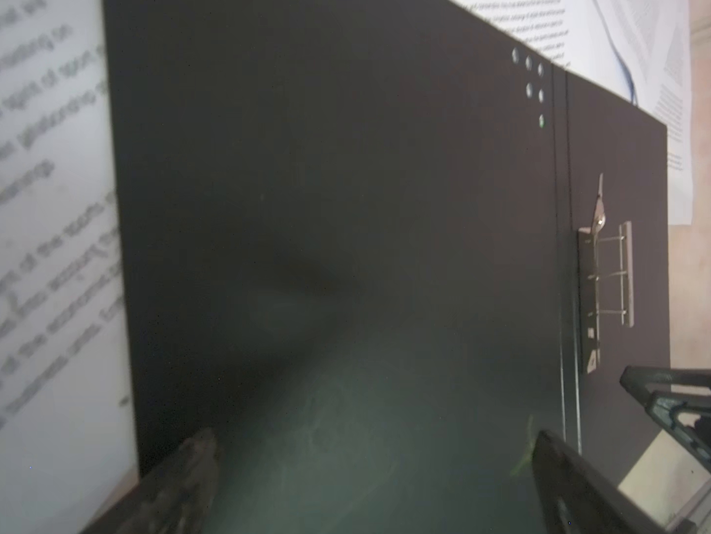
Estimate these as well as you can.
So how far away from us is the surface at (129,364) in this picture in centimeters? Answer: The camera is 9.1 cm from the surface at (129,364).
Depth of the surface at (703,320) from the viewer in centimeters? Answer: Approximately 45.1 cm.
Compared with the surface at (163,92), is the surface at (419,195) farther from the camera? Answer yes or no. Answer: yes
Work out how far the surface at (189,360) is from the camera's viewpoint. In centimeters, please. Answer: 9.8 cm, roughly.
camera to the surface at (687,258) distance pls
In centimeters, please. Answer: It's roughly 40.2 cm from the lens.
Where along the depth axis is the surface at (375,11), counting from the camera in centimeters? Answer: 13.1 cm.
